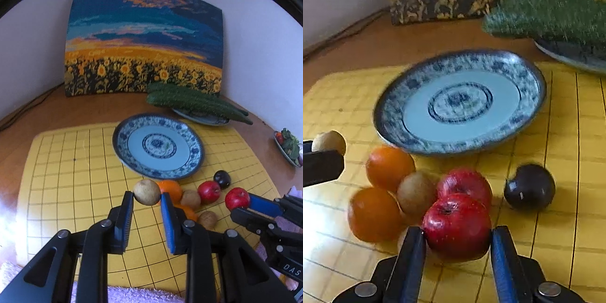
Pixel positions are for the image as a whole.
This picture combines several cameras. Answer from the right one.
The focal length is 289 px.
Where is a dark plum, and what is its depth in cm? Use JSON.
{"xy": [529, 186], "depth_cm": 15.4}
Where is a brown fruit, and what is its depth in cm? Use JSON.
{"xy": [415, 194], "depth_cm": 16.7}
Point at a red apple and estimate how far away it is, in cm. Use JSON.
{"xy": [458, 233], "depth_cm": 11.0}
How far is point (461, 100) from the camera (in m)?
0.248
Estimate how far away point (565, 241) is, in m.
0.150
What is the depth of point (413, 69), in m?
0.281
